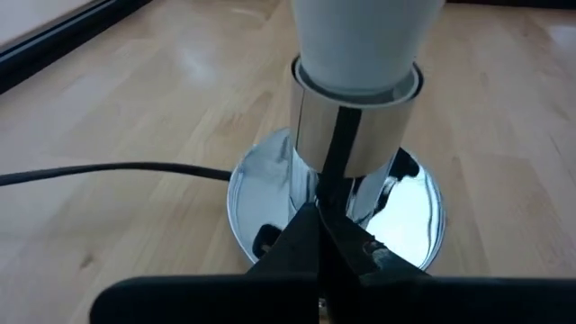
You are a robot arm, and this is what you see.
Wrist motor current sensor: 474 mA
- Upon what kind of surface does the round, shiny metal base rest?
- A wooden surface
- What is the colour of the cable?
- Black
- How much further away from here is the round chrome disc seen at (261,194) than the socket seen at (356,135)?
- Roughly 6.1 centimeters
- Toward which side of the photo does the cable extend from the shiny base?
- The left side
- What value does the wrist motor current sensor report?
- 474 mA
- Report the point-to-point distance between the surface at (409,72) and the socket seen at (356,135).
- Roughly 2.2 centimeters
